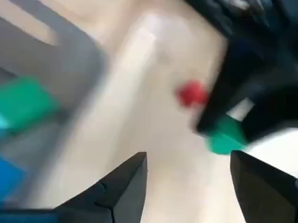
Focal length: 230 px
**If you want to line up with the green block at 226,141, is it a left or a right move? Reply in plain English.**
In the photo, the green block at 226,141 is found to the right of the gripper.

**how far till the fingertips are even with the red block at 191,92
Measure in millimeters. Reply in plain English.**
The remaining forward travel before the fingers are even with the red block at 191,92 is 192 mm.

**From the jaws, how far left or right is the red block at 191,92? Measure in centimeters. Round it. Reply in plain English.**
Taken left-right from the claw, the red block at 191,92 is located 2 cm to the right.

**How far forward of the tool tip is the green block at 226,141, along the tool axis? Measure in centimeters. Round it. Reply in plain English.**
The axial distance from the jaws to the green block at 226,141 is 6 cm.

